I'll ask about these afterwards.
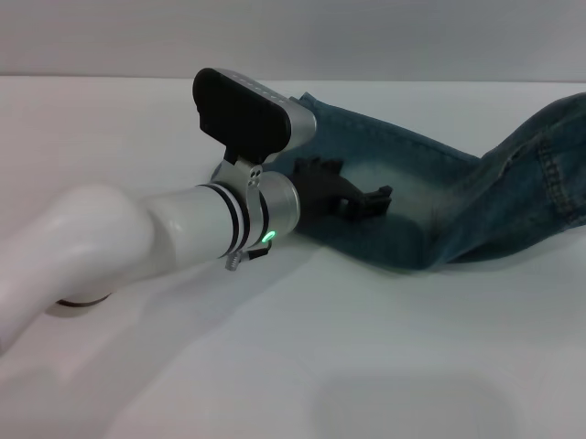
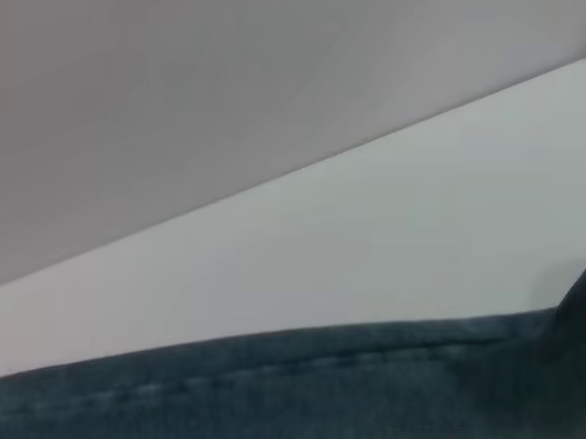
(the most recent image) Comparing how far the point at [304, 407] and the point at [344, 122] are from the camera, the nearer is the point at [304, 407].
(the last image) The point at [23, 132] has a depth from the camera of 317 millimeters.
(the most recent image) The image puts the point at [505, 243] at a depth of 402 millimeters.
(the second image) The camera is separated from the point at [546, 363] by 331 millimeters.
